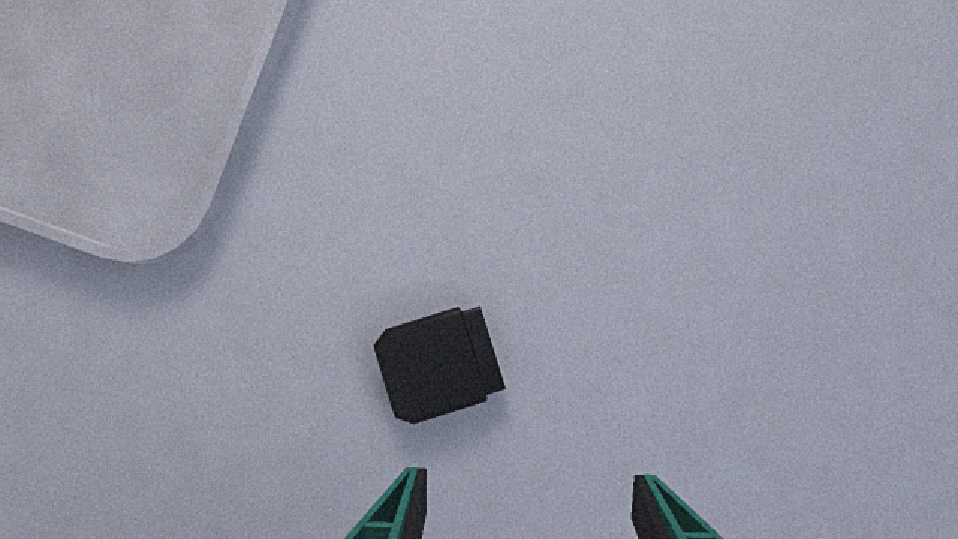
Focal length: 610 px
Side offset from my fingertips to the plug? 1.2 inches left
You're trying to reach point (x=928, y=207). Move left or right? right
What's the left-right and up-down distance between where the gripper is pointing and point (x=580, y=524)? 1.0 inches right, 2.4 inches down
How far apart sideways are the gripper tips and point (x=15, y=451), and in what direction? 7.9 inches left
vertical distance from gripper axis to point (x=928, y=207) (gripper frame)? 2.4 inches up
